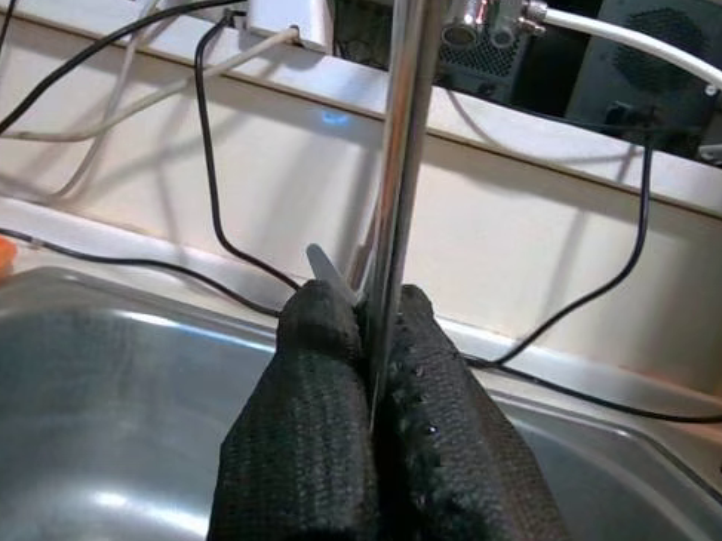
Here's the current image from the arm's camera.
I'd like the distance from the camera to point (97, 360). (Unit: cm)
Point (97, 360) sits about 44.6 centimeters away.
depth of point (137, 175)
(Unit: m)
Maybe 0.561 meters.
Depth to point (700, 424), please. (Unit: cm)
About 56.8 centimeters from the camera.
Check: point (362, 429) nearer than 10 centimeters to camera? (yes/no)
yes
